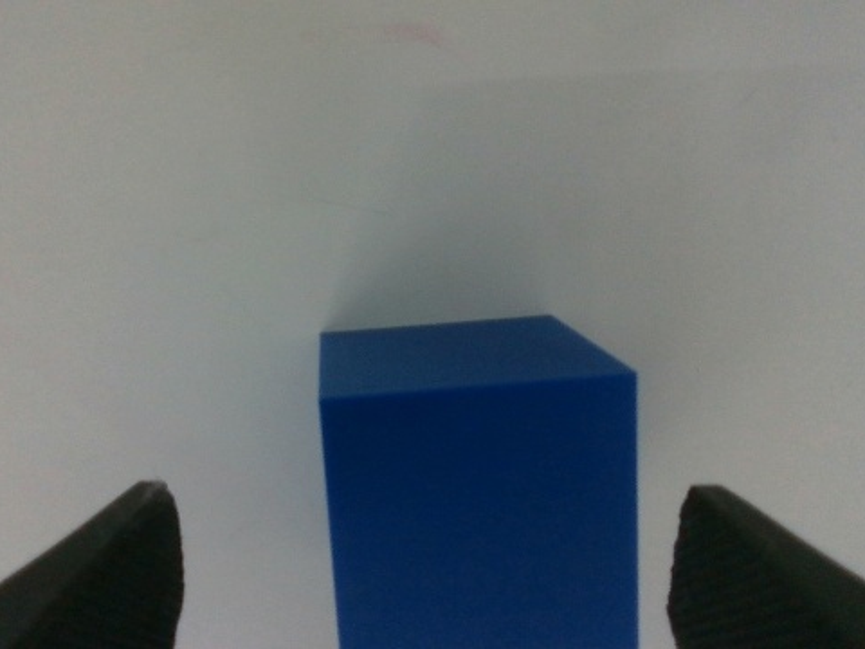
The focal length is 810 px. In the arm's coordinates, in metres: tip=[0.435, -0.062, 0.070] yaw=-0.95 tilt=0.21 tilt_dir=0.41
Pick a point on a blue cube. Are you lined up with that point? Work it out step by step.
Blue cube: at (480, 476)
Spot straight below the gripper: (424, 509)
Offset right in the image: about 0.009 m
Offset up in the image: about 0.006 m
Image right, in the arm's axes = (cos(yaw), sin(yaw)) = (cos(-0.95), sin(-0.95)) = (0.582, -0.813)
Image up, in the arm's axes = (-sin(yaw), cos(yaw)) = (0.813, 0.582)
Move = offset right * image right + offset up * image up = 0.009 * (0.582, -0.813) + 0.006 * (0.813, 0.582) = (0.010, -0.004) m
New position = tip + move = (0.435, -0.062) + (0.010, -0.004) = (0.445, -0.066) m
Length of the move = sqrt(0.010^2 + (-0.004)^2) = 0.011 m
Lined up (within 0.02 m)? 0.011 < 0.02, so yes
